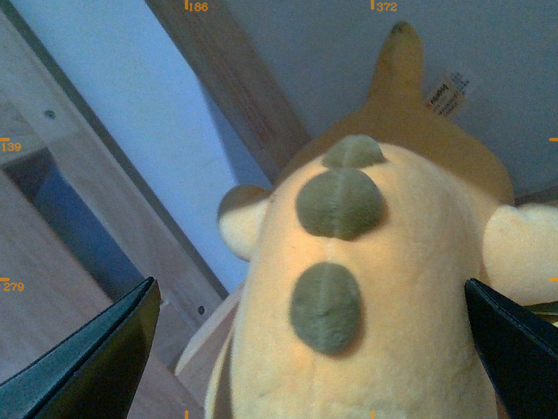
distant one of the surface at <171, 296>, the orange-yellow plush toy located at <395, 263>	The surface at <171, 296>
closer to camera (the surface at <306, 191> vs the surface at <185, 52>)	The surface at <306, 191>
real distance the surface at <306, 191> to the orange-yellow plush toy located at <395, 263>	1.1 inches
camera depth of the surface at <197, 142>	17.0 inches
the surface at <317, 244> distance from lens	3.2 inches
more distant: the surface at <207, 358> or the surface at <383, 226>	The surface at <207, 358>
